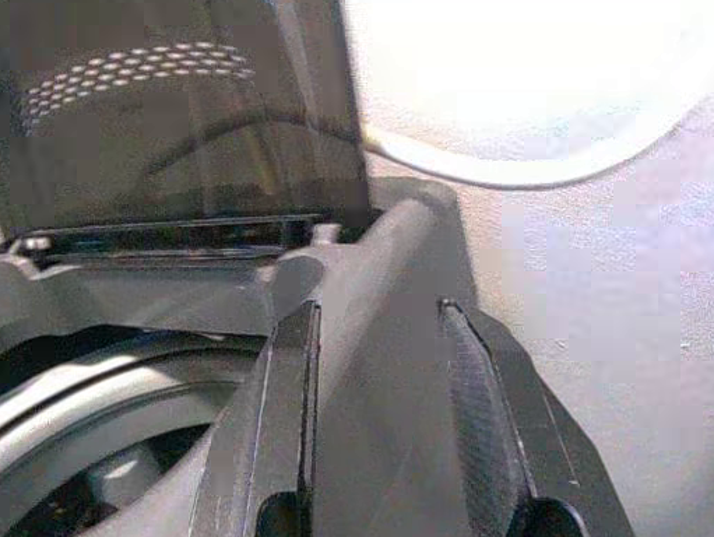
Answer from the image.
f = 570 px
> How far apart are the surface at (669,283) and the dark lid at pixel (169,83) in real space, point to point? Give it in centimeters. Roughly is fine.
It's about 42 centimeters.
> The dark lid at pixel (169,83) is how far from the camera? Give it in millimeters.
Around 389 millimeters.
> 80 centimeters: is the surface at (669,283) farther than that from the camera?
No
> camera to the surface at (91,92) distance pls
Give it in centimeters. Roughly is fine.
I'd estimate 43 centimeters.
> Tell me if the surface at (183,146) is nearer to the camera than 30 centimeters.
No
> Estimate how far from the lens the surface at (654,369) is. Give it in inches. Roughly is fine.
Its depth is about 20 inches.
